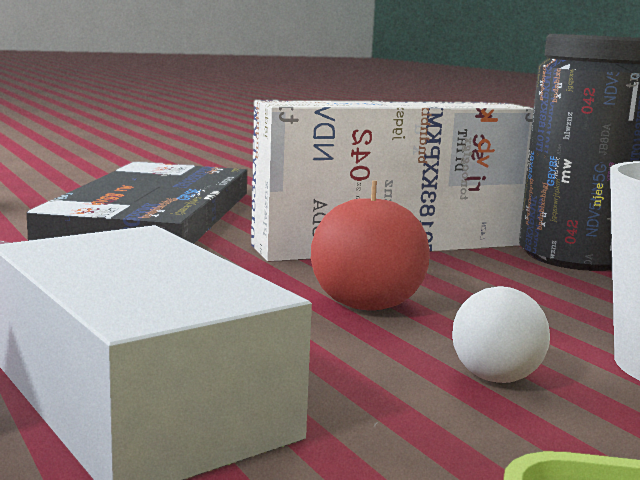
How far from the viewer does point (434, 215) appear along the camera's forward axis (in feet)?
1.715

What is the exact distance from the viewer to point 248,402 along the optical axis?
26.3 cm

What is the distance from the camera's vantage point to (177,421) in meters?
0.247

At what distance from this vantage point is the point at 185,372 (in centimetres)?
24.5

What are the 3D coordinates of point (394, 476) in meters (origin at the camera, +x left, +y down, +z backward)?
(-0.024, 0.078, -0.262)

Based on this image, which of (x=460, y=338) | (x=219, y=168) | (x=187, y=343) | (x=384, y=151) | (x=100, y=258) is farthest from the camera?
(x=219, y=168)

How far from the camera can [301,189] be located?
0.485 meters

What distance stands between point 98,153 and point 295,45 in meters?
2.897

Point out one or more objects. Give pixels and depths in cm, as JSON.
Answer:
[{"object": "box", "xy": [143, 201], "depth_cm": 53.9}, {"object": "ball", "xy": [501, 334], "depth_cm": 31.6}]

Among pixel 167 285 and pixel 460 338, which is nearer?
pixel 167 285

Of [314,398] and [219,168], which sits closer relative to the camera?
[314,398]

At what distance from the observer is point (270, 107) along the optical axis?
468 millimetres

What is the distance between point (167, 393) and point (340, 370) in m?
0.113

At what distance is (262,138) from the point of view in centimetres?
48.6

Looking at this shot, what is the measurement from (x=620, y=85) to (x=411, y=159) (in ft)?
0.426

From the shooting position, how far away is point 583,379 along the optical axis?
1.125 feet

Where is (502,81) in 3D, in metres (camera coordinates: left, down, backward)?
(-0.554, -0.481, -2.428)

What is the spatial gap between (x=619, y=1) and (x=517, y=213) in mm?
2406
